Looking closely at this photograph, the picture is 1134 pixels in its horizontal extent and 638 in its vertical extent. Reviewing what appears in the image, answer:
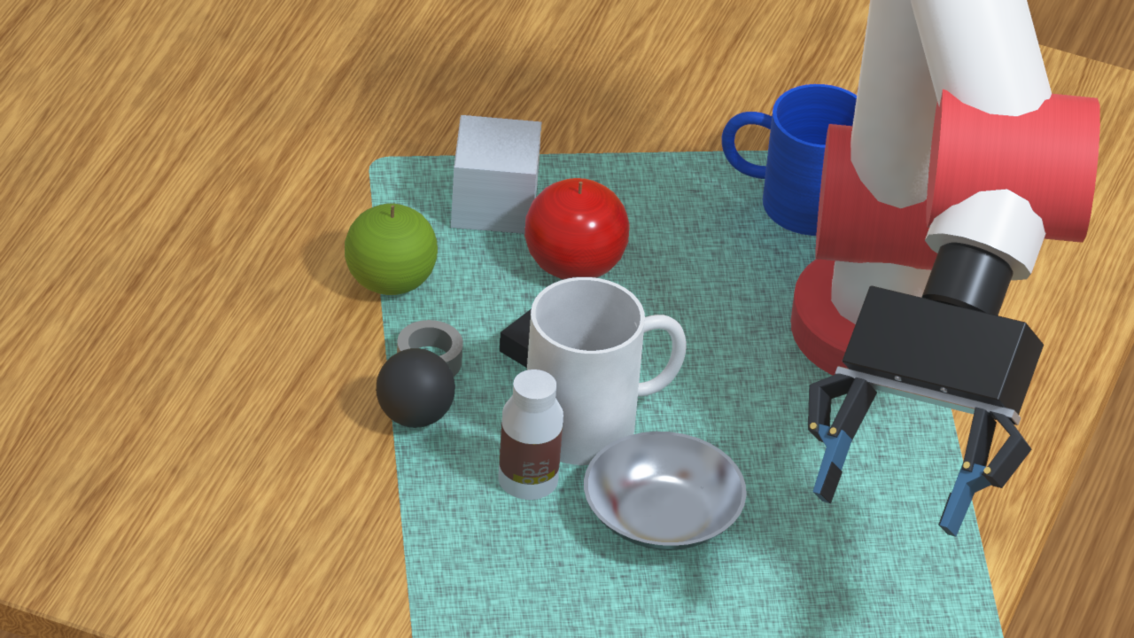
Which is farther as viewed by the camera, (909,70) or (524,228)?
(524,228)

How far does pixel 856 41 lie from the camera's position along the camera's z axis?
352.4 centimetres

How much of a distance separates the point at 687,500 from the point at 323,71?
21.37 inches

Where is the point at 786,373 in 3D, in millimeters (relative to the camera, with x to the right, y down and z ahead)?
(160, 40, 3228)

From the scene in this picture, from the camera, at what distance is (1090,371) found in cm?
324.9

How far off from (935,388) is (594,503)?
293 millimetres

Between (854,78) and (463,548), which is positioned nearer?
(463,548)

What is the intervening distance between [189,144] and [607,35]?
1.176 ft

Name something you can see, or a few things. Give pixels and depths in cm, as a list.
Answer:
- ball (415, 387): 312.3 cm
- mug (793, 151): 329.7 cm

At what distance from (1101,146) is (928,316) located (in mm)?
563

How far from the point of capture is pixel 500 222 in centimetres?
331.9

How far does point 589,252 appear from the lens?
324.5 centimetres

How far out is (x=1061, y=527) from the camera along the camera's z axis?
14.075 feet

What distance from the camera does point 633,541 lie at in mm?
3057

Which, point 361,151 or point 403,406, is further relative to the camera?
point 361,151

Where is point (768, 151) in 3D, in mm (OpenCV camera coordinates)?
(152, -126, 3335)

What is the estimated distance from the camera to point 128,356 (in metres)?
3.20

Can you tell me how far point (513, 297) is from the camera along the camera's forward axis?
3.27 m
